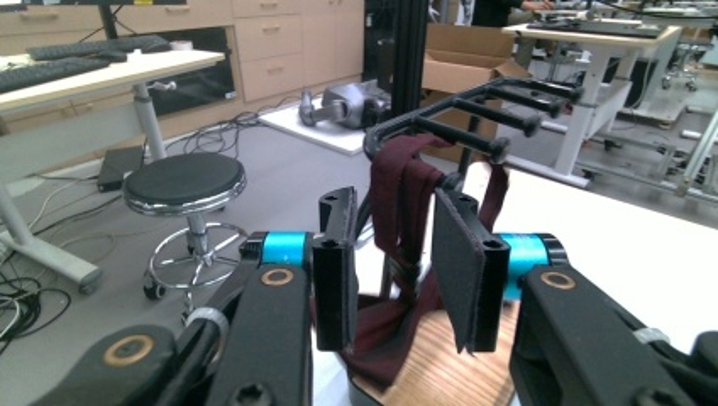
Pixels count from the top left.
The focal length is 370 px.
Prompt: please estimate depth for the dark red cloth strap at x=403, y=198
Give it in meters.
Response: Around 0.157m.

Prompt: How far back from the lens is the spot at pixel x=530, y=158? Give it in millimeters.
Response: Maybe 2166mm.

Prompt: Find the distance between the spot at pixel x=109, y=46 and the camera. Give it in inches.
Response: The spot at pixel x=109, y=46 sits about 50.7in away.

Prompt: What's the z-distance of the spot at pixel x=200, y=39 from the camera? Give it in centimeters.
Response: 213.1cm.

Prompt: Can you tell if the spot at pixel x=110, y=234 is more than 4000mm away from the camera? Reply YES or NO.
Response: NO.

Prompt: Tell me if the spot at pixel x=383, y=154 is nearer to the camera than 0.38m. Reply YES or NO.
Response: YES.

